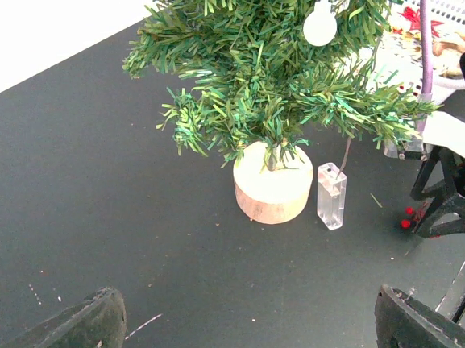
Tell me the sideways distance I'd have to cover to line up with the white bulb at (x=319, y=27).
1.2 inches right.
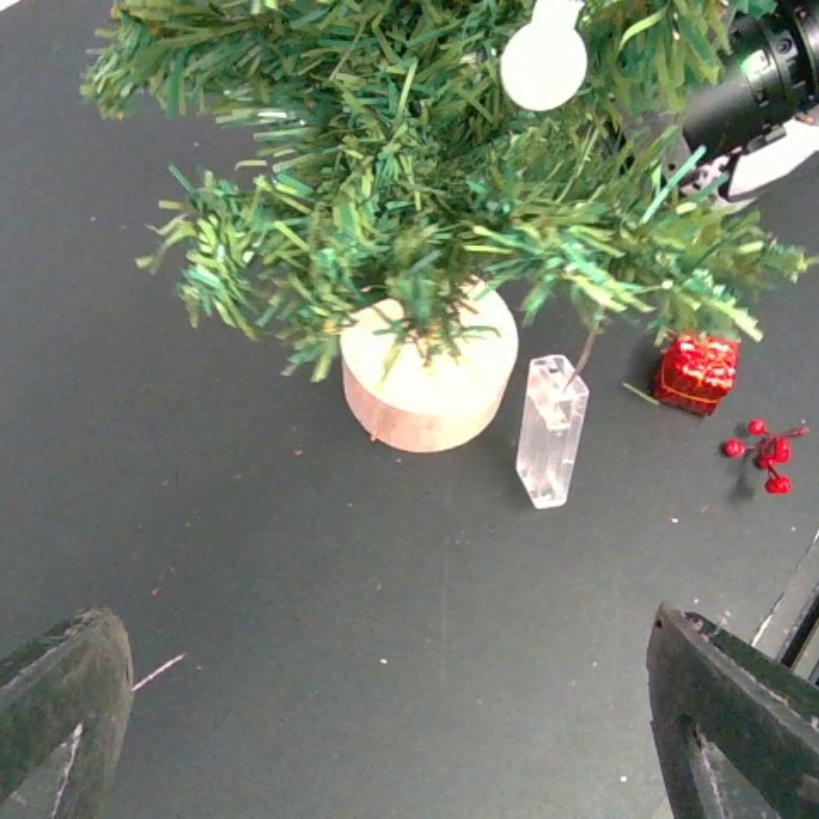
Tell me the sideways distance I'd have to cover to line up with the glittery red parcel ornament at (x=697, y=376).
6.5 inches right.
